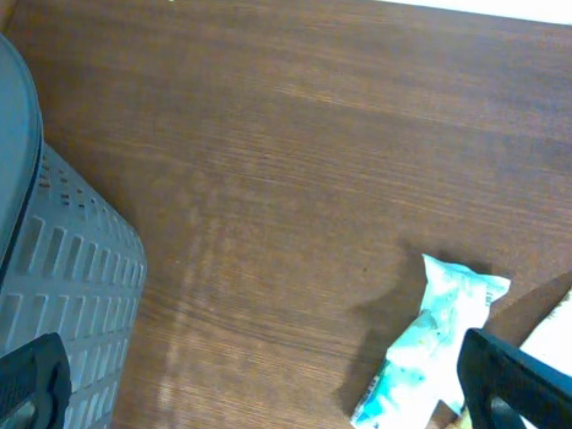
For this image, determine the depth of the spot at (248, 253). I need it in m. 0.419 metres
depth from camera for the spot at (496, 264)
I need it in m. 0.409 metres
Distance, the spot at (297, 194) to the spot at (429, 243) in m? 0.146 metres
